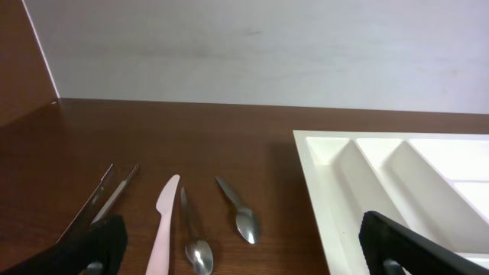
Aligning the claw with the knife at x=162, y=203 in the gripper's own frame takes 11.1 centimeters left and 15.2 centimeters down.
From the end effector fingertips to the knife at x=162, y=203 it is 26.6 centimeters.
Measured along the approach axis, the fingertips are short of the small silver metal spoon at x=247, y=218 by 14.7 centimeters.
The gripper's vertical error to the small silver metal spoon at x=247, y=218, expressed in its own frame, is 13.9 centimeters down.
